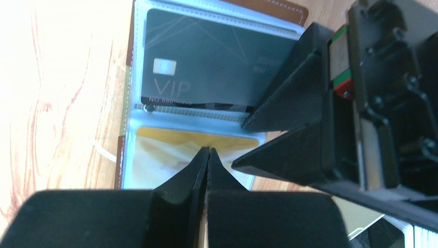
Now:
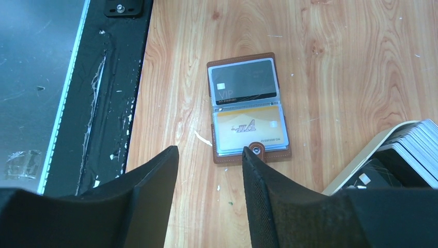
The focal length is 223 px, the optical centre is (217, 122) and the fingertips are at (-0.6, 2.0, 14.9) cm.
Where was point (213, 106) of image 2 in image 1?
[131, 105]
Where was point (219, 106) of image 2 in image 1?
[147, 108]
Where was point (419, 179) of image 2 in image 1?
out of view
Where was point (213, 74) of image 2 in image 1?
[150, 30]
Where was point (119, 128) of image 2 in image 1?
out of view
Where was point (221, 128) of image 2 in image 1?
[141, 162]
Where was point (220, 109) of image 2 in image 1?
[146, 117]
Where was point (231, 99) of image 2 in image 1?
[180, 102]
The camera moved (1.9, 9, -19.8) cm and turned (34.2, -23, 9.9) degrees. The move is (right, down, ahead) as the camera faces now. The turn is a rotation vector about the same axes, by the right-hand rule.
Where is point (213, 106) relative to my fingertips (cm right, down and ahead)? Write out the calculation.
Same point in image 1: (131, 105)
Lens distortion: small
With the camera's turn undone = (131, 105) rotated by (-34.2, 23, -9.9) degrees = (232, 256)
Disparity in y = 256 - 106 = 150 px
Pixels from centre = 256 - 122 = 134 px
Depth = (focal length * move down - pixels from centre * move ahead) / disparity = (223 * 9 - 134 * (-19.8)) / 150 = (2007 - (-2653.2)) / 150 = 4660.2 / 150 = 31.1 cm
Right of the camera = (x - centre x) * depth / focal length = (213 - 217) * 31.1 / 223 = -0.6 cm
Down from the camera = (y - centre y) * depth / focal length = (106 - 122) * 31.1 / 223 = -2.2 cm
From the fingertips = (right, down, depth) - fingertips = (-0.6, -2.2, 31.1) - (-0.6, 2.0, 14.9) = (0.0, -4.2, 16.2) cm
Would closing now pinch that exact spot? no
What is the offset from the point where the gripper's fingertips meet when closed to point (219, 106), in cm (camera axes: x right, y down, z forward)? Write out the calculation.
Same point in image 1: (147, 108)
Lens distortion: small
With the camera's turn undone = (147, 108) rotated by (-34.2, 23, -9.9) degrees = (249, 259)
Disparity in y = 259 - 106 = 153 px
Pixels from centre = 259 - 122 = 137 px
Depth = (focal length * move down - pixels from centre * move ahead) / disparity = (223 * 9 - 137 * (-19.8)) / 153 = (2007 - (-2712.6)) / 153 = 4719.6 / 153 = 30.8 cm
Right of the camera = (x - centre x) * depth / focal length = (219 - 217) * 30.8 / 223 = 0.3 cm
Down from the camera = (y - centre y) * depth / focal length = (106 - 122) * 30.8 / 223 = -2.2 cm
From the fingertips = (right, down, depth) - fingertips = (0.3, -2.2, 30.8) - (-0.6, 2.0, 14.9) = (0.9, -4.2, 15.9) cm
Would closing now pinch that exact spot? no
